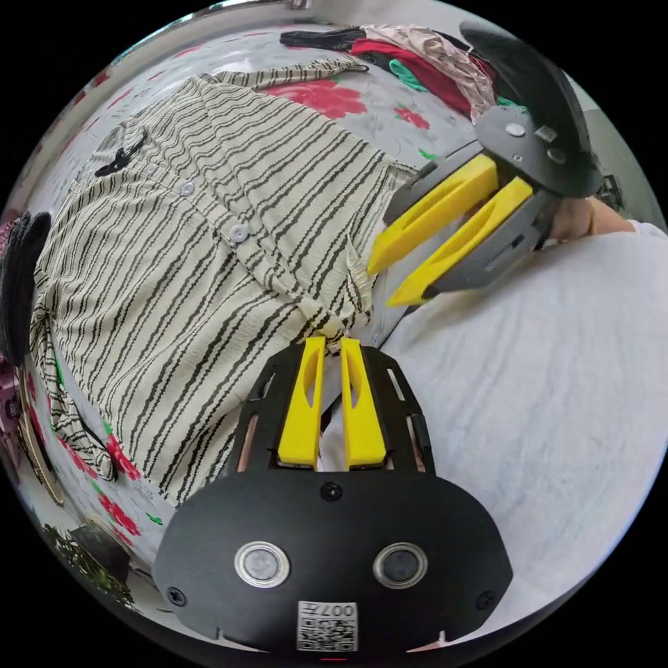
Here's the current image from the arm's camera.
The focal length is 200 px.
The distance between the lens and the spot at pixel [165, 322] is 10.2 centimetres.
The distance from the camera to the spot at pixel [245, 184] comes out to 10.1 centimetres.
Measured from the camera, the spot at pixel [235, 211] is 10.2 centimetres away.
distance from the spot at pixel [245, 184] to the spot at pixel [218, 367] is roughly 12.6 centimetres
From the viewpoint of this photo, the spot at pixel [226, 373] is 11.1 centimetres away.
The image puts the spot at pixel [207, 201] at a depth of 9.6 centimetres.
